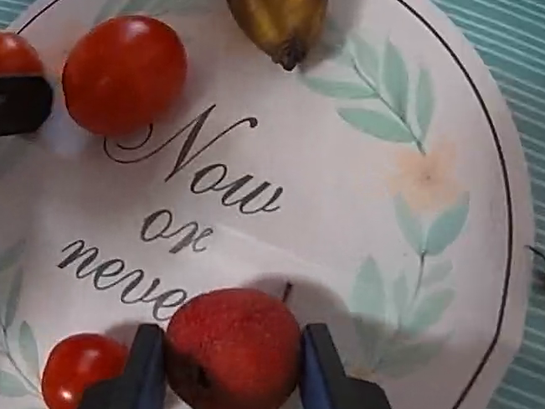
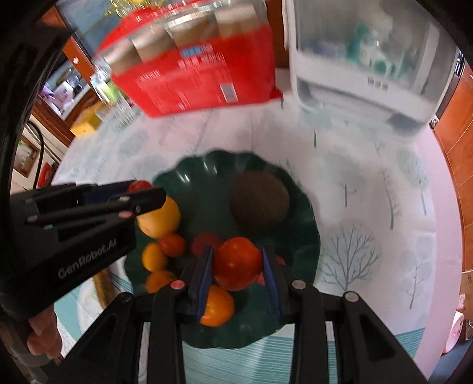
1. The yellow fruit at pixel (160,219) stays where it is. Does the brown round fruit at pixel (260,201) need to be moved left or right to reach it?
Left
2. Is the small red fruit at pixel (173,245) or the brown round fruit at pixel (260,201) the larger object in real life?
The brown round fruit
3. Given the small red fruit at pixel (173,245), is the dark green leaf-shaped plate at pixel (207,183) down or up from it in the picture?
Up
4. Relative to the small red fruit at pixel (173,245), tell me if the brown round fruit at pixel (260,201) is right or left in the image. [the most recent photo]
Right
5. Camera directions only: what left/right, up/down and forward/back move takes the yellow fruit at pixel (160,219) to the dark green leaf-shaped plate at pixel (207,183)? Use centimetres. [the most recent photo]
Right 4.6cm / up 4.4cm / forward 5.0cm
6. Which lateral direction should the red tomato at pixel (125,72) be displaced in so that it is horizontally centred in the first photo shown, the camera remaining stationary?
Right
